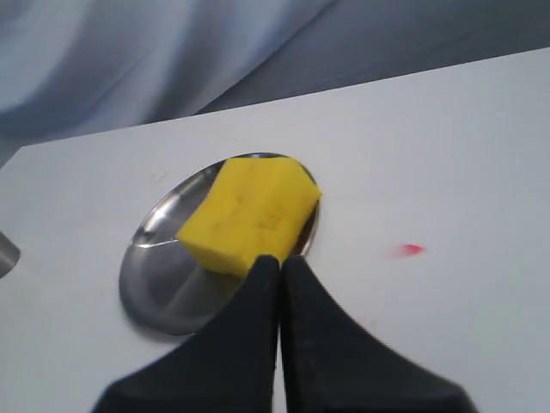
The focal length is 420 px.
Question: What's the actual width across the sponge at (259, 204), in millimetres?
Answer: Roughly 112 millimetres.

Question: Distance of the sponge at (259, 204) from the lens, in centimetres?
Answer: Roughly 43.1 centimetres.

